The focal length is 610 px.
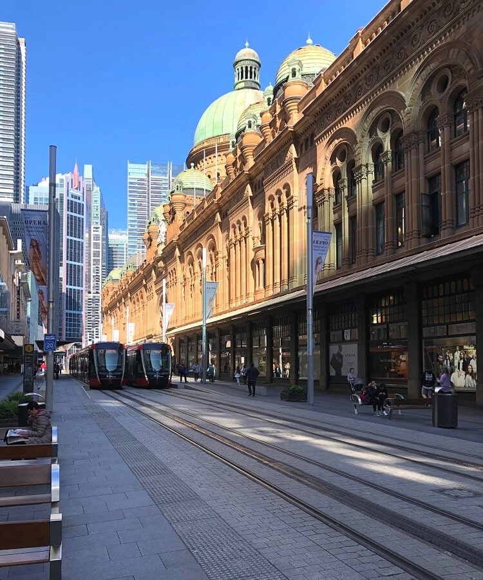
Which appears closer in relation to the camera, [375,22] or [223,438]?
[223,438]

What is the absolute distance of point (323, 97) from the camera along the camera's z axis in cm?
3434

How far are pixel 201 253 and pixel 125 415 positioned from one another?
46.5 metres

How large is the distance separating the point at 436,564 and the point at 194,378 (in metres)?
47.2

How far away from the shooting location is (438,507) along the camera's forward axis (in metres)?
7.86

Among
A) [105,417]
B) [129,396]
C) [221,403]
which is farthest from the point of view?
[129,396]

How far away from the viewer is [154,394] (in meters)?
34.2

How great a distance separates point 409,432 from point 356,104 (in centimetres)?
2040

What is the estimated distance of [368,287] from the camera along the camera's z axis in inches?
1104

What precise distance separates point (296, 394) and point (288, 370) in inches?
508

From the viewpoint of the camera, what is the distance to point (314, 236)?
25391 millimetres

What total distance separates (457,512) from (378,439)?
6.96m

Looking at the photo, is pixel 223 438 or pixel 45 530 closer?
pixel 45 530

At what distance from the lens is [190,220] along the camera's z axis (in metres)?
69.8

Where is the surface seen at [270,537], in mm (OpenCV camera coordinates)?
(310, 2675, 6617)

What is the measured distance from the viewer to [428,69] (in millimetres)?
25188

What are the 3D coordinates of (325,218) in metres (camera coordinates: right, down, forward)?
(4.75, -4.06, 34.62)

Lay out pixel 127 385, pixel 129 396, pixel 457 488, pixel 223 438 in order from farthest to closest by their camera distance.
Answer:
1. pixel 127 385
2. pixel 129 396
3. pixel 223 438
4. pixel 457 488

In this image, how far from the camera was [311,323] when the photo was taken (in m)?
25.7

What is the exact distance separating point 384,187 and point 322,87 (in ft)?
33.7

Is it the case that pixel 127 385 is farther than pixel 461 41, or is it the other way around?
pixel 127 385

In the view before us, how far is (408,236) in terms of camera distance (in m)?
26.0

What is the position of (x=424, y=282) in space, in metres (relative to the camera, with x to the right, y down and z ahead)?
(7.52, -0.30, 25.12)
